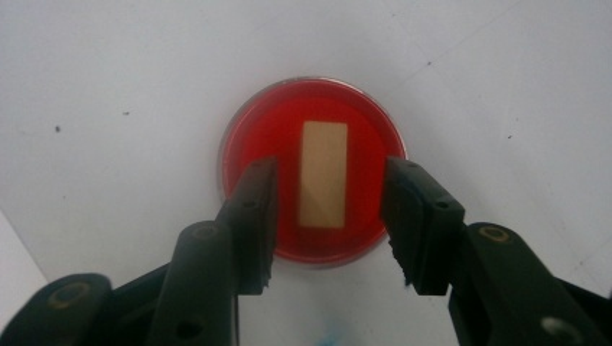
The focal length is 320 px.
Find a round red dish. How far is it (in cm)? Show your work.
Pixel: (300, 100)
Edge pixels: (285, 257), (332, 81)
Span in the image = √((332 − 285)² + (257 − 81)²) = 182 px
Actual span ≈ 7.5 cm
Distance from the camera = focal length × actual span ÷ span in the image = 320 × 7.5 ÷ 182 = 13.2 cm
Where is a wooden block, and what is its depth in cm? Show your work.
Pixel: (324, 134)
Edge pixels: (321, 227), (325, 123)
Span in the image = √((325 − 321)² + (227 − 123)²) = 104 px
Actual span ≈ 3.6 cm
Distance from the camera = focal length × actual span ÷ span in the image = 320 × 3.6 ÷ 104 = 11.1 cm
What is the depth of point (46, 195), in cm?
13.2
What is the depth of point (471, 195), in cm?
14.8
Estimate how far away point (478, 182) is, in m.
0.149
